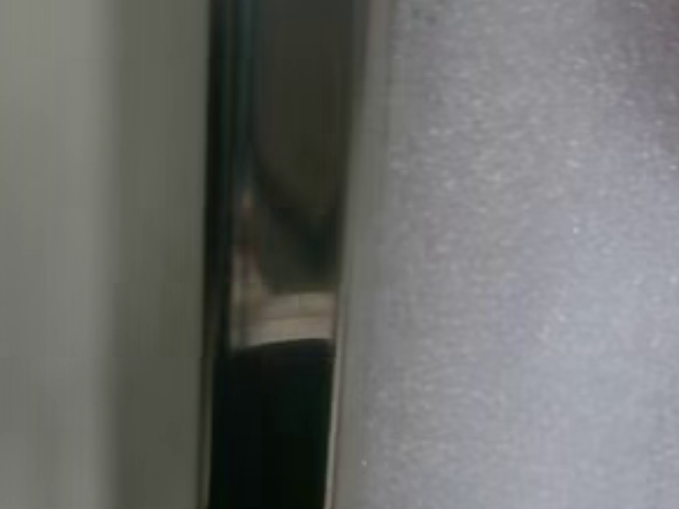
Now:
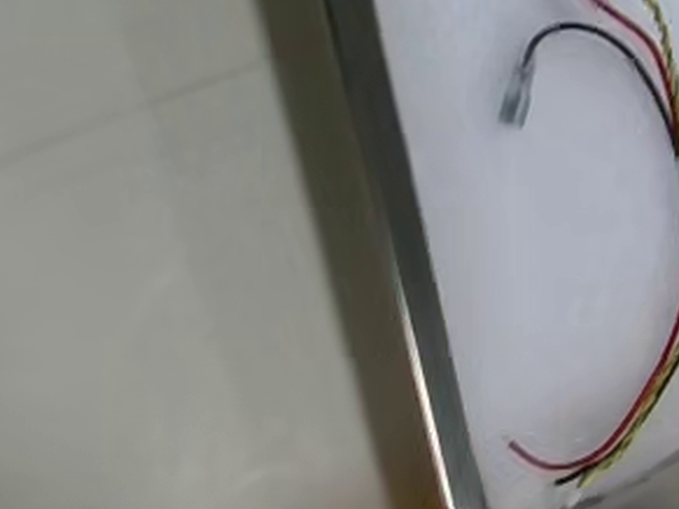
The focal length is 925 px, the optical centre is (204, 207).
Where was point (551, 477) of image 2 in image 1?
out of view
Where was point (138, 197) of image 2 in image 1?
out of view
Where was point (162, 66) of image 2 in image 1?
out of view
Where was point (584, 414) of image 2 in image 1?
out of view
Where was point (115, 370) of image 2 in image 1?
out of view
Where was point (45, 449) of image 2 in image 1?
out of view
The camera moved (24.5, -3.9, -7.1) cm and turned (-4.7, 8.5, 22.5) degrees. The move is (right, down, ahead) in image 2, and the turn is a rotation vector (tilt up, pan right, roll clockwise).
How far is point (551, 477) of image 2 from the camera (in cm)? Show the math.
Match in image 1: out of view, so can't triangulate
Depth by eye ≈ 31.0 cm
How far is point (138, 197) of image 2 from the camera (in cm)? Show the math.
Match in image 1: out of view, so can't triangulate
Depth by eye ≈ 23.5 cm
